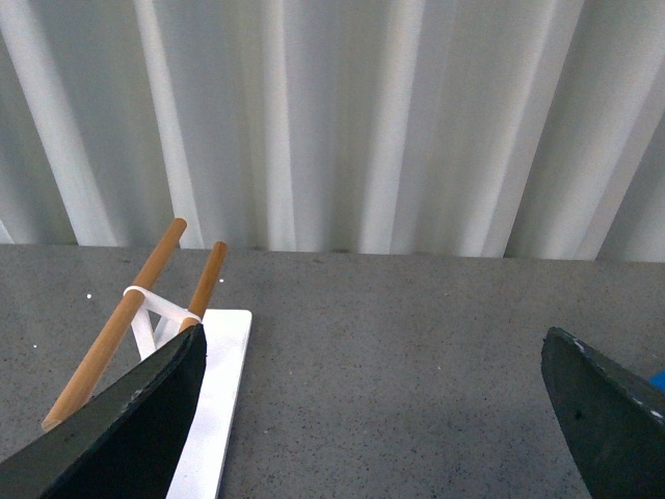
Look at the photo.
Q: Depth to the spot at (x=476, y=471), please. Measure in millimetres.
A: Approximately 360 mm.
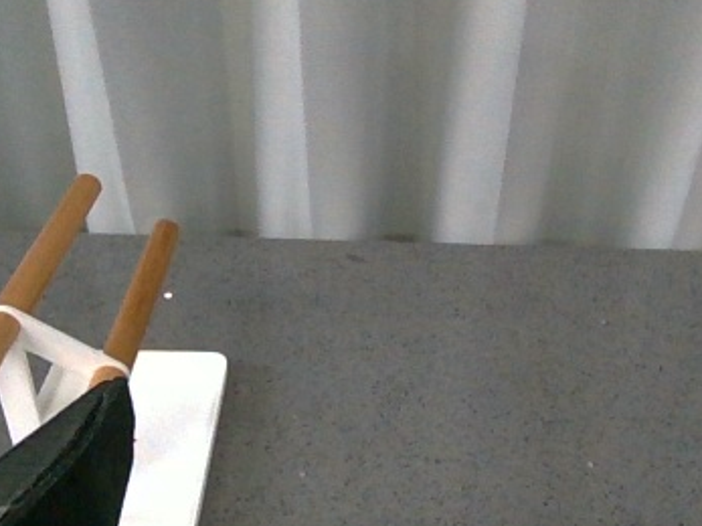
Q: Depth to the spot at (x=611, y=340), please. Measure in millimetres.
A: Approximately 558 mm.
